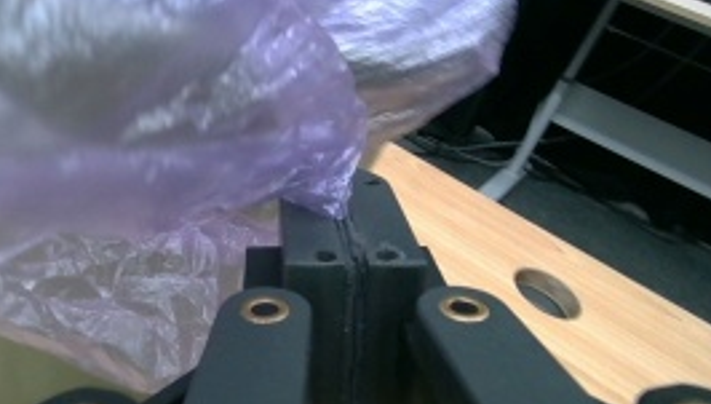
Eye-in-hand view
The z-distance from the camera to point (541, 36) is 76 inches.
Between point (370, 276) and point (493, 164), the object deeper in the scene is point (493, 164).
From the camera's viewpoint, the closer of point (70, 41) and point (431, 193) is point (70, 41).
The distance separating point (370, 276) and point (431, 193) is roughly 17 inches.
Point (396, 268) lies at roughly 3 inches from the camera.
